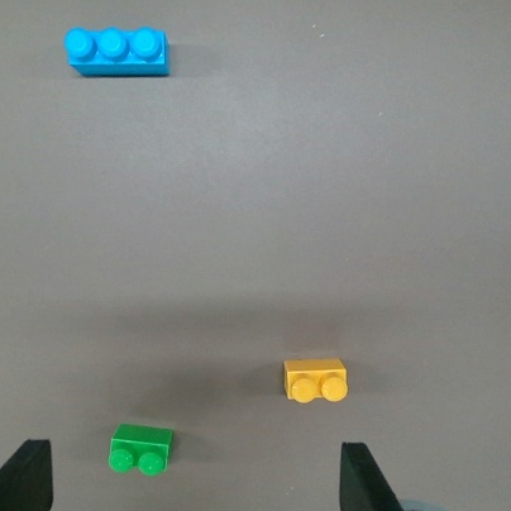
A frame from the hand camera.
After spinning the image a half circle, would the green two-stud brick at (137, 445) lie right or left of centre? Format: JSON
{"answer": "right"}
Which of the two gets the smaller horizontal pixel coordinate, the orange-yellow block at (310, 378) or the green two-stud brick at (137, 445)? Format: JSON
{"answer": "the green two-stud brick"}
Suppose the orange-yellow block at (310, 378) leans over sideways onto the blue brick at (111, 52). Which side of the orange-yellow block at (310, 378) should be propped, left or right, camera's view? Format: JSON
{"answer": "left"}
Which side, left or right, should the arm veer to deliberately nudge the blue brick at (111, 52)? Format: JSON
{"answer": "left"}
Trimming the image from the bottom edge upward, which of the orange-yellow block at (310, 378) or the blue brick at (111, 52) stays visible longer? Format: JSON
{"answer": "the blue brick"}
